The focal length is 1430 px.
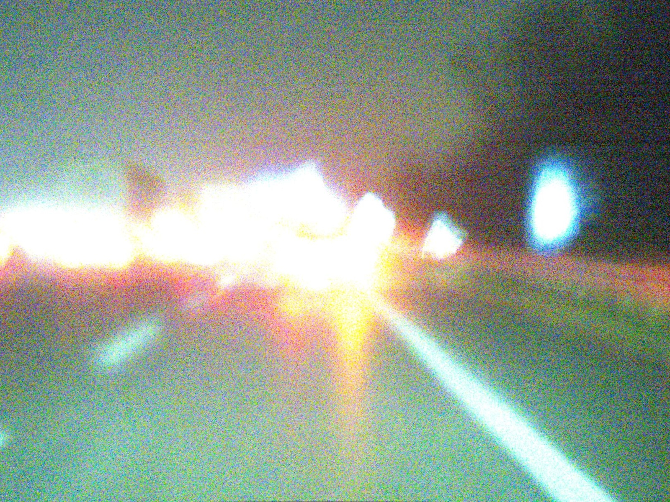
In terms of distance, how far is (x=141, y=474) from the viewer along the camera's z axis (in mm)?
8824

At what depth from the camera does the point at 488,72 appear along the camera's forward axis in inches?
1485

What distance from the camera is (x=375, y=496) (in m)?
8.27

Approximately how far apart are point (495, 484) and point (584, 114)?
97.4ft

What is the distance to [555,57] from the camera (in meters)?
37.3

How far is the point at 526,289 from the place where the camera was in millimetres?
37784

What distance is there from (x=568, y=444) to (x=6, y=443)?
3966 millimetres

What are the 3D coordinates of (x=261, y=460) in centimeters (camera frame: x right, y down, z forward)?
(-48, 136, 936)

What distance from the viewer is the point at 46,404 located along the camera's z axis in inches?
486

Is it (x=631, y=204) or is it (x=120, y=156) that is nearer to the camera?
(x=631, y=204)

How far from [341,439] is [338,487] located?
203 centimetres

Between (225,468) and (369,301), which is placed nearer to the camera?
(225,468)

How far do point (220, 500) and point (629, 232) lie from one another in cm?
3060

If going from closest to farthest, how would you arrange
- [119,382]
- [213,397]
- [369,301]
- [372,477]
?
[372,477]
[213,397]
[119,382]
[369,301]

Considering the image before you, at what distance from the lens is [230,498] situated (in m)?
8.17

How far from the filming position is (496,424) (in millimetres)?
11521

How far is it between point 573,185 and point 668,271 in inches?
129

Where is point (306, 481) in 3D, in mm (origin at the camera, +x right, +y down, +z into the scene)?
(-170, 1382, 8662)

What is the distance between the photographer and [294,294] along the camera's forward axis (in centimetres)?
3040

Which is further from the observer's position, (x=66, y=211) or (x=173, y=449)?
(x=66, y=211)

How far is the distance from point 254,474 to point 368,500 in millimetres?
1135

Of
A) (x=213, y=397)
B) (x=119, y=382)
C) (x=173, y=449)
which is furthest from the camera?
(x=119, y=382)

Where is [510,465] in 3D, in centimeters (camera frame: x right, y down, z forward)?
(115, 140, 945)
